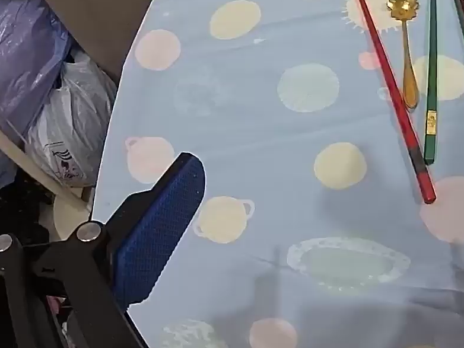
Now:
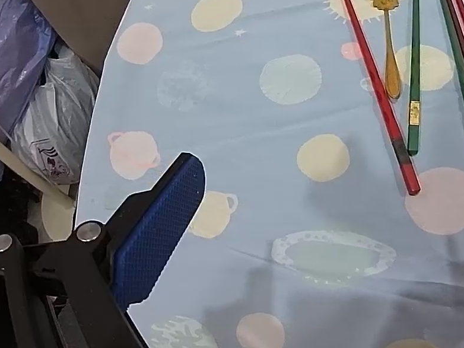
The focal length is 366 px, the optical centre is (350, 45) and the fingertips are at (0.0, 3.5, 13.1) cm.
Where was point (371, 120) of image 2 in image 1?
[388, 129]
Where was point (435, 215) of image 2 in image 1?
[450, 223]
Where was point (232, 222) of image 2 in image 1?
[249, 227]
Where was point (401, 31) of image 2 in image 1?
[418, 41]
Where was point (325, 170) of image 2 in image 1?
[338, 178]
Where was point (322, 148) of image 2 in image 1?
[338, 156]
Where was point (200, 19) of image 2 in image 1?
[219, 27]
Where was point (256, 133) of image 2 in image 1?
[272, 140]
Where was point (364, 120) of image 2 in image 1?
[381, 129]
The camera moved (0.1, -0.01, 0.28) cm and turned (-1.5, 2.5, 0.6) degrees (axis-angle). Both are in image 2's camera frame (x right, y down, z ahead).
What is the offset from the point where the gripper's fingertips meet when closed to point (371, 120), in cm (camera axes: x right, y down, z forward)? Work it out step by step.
In image 1: (388, 129)
Lens distortion: small
Without the rotation = (388, 129) rotated by (1.5, -2.5, -0.6) degrees = (373, 118)
Parallax in x = 373 - 371 = 2 px, too small to triangulate
Depth ≈ 25.5 cm
Right of the camera = (x - centre x) × depth / focal length = (371 - 350) × 25.5 / 366 = 1.5 cm
Down from the camera = (y - centre y) × depth / focal length = (120 - 45) × 25.5 / 366 = 5.2 cm
From the fingertips = (right, down, depth) - fingertips = (1.5, 5.2, 25.5) - (0.0, 3.5, 13.1) = (1.5, 1.7, 12.4) cm
Would closing now pinch that exact spot? no
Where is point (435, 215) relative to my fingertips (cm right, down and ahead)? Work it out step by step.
In image 1: (450, 223)
Lens distortion: too large to triangulate
Depth ≈ 20.9 cm
Right of the camera ≈ 5.4 cm
Down from the camera ≈ 10.8 cm
From the fingertips = (right, down, depth) - fingertips = (5.4, 10.8, 20.9) - (0.0, 3.5, 13.1) = (5.4, 7.3, 7.8) cm
Would closing now pinch that exact spot? no
